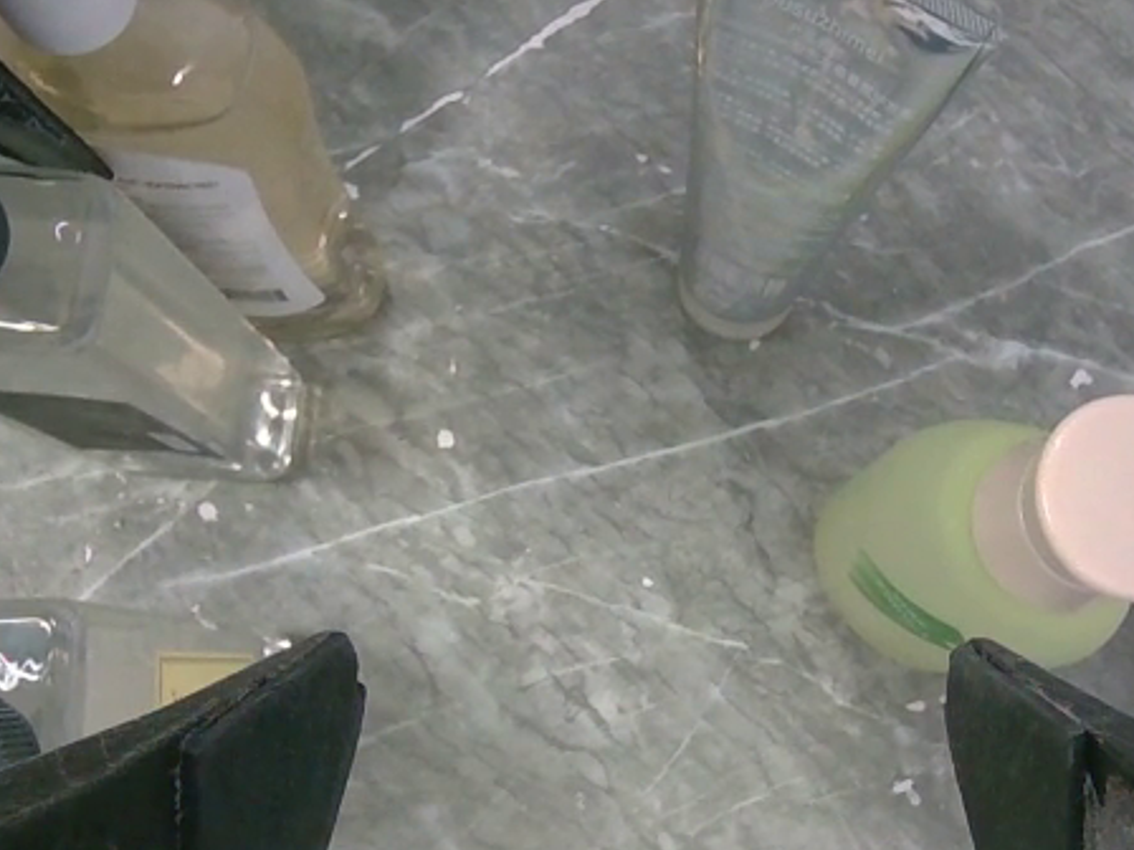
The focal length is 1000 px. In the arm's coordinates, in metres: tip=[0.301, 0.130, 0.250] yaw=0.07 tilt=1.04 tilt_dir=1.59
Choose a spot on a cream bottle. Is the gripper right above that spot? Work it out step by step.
Cream bottle: pixel (191, 97)
Where the gripper would land: (630, 671)
Gap right in the picture ~ -0.117 m
Gap up in the picture ~ 0.143 m
Picture right, in the arm's axes = (cos(yaw), sin(yaw)) = (cos(0.07), sin(0.07)) = (0.998, 0.070)
Picture up, in the arm's axes = (-sin(yaw), cos(yaw)) = (-0.070, 0.998)
Move = gap right * picture right + gap up * picture up = -0.117 * (0.998, 0.070) + 0.143 * (-0.070, 0.998) = (-0.127, 0.135) m
Goal = tip + move = (0.301, 0.130) + (-0.127, 0.135) = (0.174, 0.265) m
Distance to move = sqrt((-0.127)**2 + 0.135**2) = 0.185 m
Lined up (within 0.02 m)? 0.185 >= 0.02, so no
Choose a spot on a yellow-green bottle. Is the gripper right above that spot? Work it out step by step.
Yellow-green bottle: pixel (1016, 535)
Where the gripper would land: (630, 671)
Gap right in the picture ~ 0.090 m
Gap up in the picture ~ 0.030 m
Picture right, in the arm's axes = (cos(yaw), sin(yaw)) = (cos(0.07), sin(0.07)) = (0.998, 0.070)
Picture up, in the arm's axes = (-sin(yaw), cos(yaw)) = (-0.070, 0.998)
Move = gap right * picture right + gap up * picture up = 0.090 * (0.998, 0.070) + 0.030 * (-0.070, 0.998) = (0.088, 0.036) m
Goal = tip + move = (0.301, 0.130) + (0.088, 0.036) = (0.389, 0.166) m
Distance to move = sqrt(0.088**2 + 0.036**2) = 0.095 m
Lined up (within 0.02 m)? 0.095 >= 0.02, so no
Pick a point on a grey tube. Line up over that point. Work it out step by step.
Grey tube: pixel (831, 59)
Where the gripper would land: (630, 671)
Gap right in the picture ~ 0.046 m
Gap up in the picture ~ 0.150 m
Picture right, in the arm's axes = (cos(yaw), sin(yaw)) = (cos(0.07), sin(0.07)) = (0.998, 0.070)
Picture up, in the arm's axes = (-sin(yaw), cos(yaw)) = (-0.070, 0.998)
Move = gap right * picture right + gap up * picture up = 0.046 * (0.998, 0.070) + 0.150 * (-0.070, 0.998) = (0.035, 0.153) m
Goal = tip + move = (0.301, 0.130) + (0.035, 0.153) = (0.336, 0.283) m
Distance to move = sqrt(0.035**2 + 0.153**2) = 0.157 m
Lined up before moving (within 0.02 m)? 0.157 >= 0.02, so no
